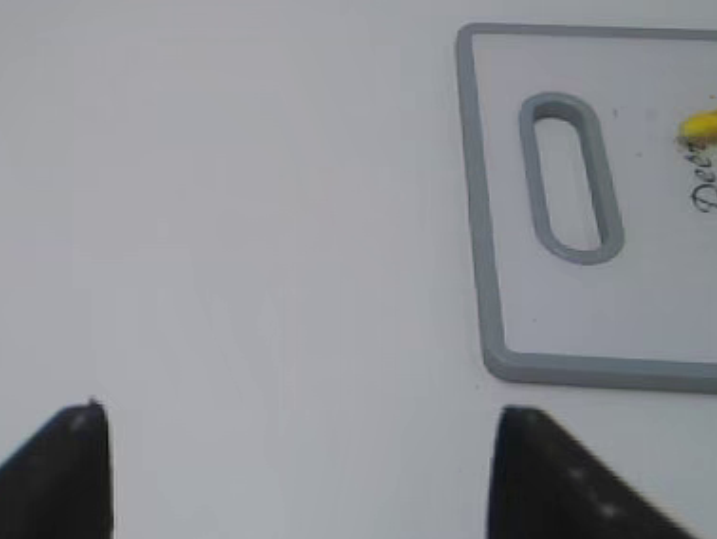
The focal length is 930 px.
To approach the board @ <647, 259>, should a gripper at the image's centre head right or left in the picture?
Right.

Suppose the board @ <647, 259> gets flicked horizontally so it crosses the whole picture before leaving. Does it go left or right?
Left.

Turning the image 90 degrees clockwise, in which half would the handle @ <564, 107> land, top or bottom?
Bottom.

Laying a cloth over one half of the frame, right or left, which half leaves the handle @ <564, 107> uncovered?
Left.

